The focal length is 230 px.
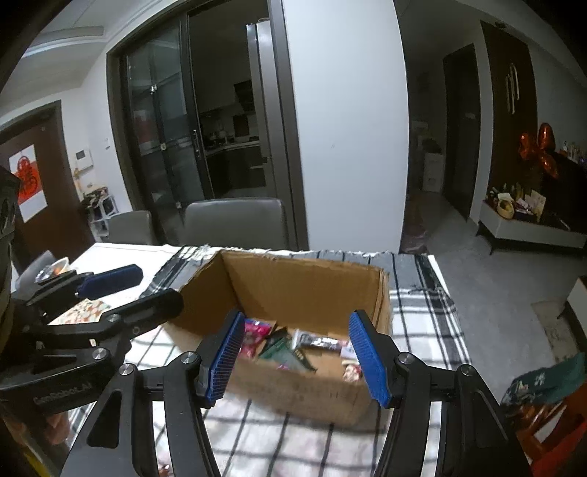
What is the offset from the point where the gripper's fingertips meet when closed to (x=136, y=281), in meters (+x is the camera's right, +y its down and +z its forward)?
(-0.132, -0.013, 0.020)

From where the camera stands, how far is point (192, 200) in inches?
63.18

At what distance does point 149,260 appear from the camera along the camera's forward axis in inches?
24.27

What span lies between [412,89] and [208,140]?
130.76 inches

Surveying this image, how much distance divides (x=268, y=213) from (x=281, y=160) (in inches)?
33.89

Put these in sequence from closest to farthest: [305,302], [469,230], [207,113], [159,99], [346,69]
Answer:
[305,302] → [346,69] → [159,99] → [469,230] → [207,113]

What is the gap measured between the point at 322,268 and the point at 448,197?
3.19 m

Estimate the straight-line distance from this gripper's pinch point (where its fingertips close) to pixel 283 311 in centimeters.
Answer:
22.1

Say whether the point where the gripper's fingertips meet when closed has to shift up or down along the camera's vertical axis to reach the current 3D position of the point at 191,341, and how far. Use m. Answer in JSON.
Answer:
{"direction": "down", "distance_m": 0.052}

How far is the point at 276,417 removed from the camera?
0.794 ft

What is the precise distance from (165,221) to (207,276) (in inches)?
73.54

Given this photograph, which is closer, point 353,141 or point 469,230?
point 353,141

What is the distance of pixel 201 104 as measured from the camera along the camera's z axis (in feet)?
9.39

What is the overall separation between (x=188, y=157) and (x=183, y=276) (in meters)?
1.25

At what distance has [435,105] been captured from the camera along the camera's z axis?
2233 millimetres

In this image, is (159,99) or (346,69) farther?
(159,99)

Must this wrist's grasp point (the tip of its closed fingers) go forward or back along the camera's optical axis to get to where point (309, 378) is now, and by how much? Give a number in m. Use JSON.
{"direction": "forward", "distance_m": 0.023}

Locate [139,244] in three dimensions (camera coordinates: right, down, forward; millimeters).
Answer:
(-621, -33, 738)

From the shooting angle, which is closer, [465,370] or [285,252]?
[465,370]

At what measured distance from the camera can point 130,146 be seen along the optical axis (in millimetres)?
1398

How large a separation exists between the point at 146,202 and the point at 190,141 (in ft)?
2.66

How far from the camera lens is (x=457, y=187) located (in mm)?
2270

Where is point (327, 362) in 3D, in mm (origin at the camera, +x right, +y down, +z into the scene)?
(44, 159, 299)

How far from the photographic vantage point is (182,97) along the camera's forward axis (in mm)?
1127

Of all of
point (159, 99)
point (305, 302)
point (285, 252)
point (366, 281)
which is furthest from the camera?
point (159, 99)

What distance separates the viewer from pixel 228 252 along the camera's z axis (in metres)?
0.32

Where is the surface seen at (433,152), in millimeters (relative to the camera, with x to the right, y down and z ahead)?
(1958, -1433, 2579)
